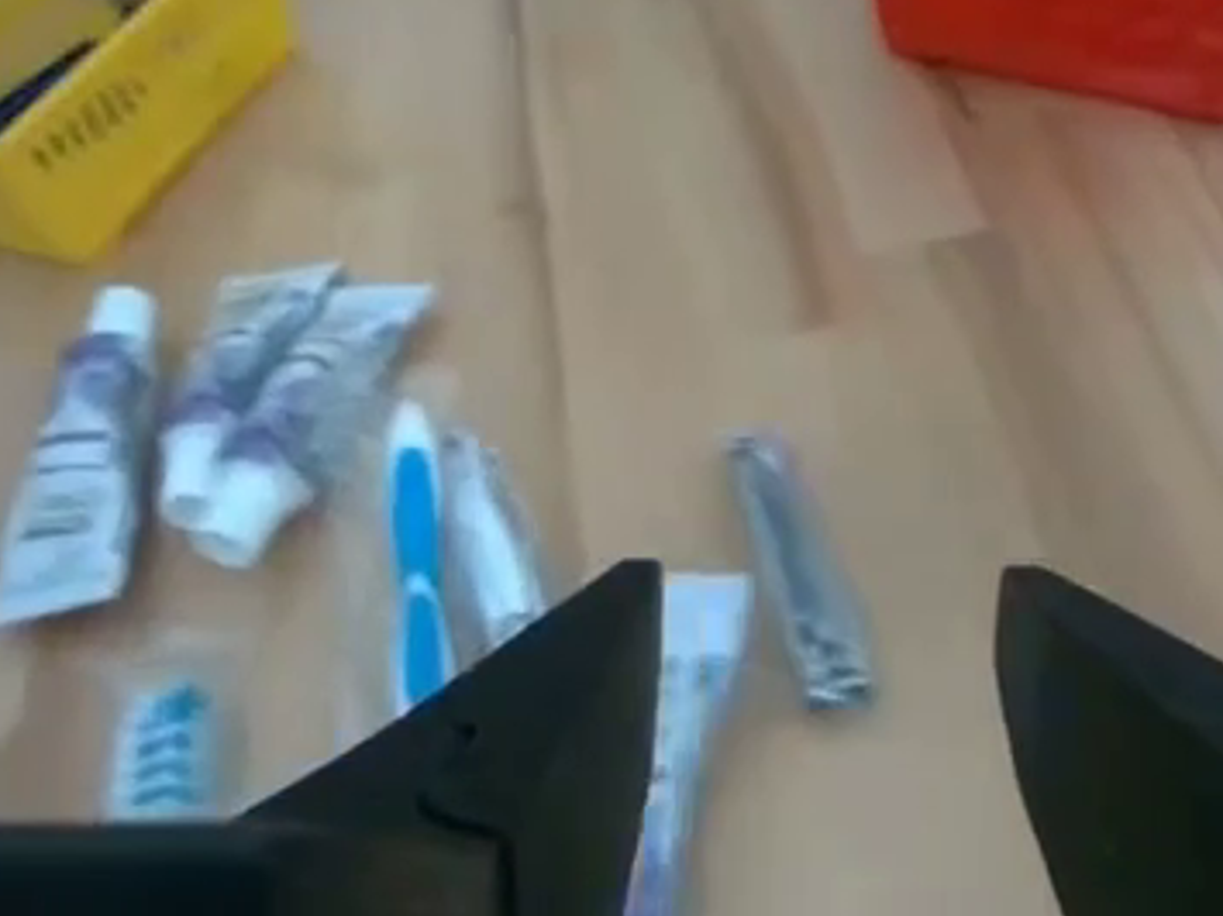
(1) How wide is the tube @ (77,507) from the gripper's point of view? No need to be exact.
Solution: Probably around 0.03 m.
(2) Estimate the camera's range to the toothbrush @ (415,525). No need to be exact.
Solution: Depth: 0.27 m.
